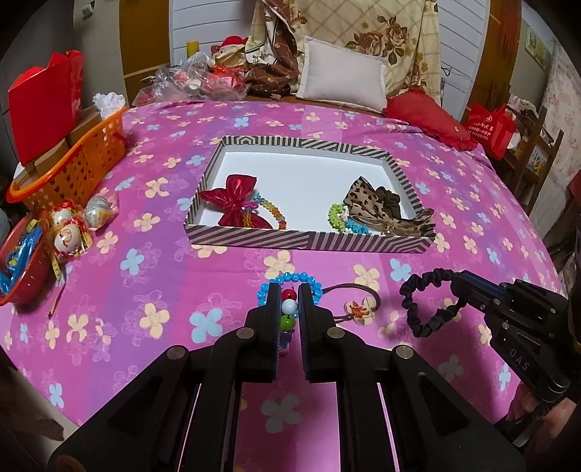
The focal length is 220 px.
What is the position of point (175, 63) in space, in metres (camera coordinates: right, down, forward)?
(-0.597, -0.927, 0.809)

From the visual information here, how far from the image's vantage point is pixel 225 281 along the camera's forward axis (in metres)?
0.241

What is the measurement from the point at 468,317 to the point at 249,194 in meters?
0.372

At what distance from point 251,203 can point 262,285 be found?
11.4 centimetres

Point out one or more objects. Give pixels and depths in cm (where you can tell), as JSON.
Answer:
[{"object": "orange basket", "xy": [73, 163]}, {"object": "red gift bag", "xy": [44, 105]}, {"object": "white pillow", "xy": [341, 78], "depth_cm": 76.0}, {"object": "bed", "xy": [153, 276], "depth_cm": 23.3}, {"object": "red cushion", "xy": [429, 118], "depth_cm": 65.7}]

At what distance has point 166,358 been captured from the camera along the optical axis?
61mm

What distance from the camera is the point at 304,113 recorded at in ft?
1.913

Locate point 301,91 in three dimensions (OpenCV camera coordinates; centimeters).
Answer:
(5.9, -61.2, 79.1)

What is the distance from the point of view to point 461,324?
0.216 metres

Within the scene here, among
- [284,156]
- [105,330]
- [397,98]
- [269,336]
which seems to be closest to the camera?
[269,336]

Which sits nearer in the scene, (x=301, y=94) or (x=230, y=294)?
(x=230, y=294)

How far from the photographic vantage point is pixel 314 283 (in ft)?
0.791

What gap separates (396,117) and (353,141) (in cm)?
45.4

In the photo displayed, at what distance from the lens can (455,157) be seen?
1.845ft

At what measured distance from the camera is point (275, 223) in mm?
296

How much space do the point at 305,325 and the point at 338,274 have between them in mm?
181

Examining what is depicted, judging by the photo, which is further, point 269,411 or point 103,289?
point 103,289

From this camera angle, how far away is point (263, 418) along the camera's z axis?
152 mm
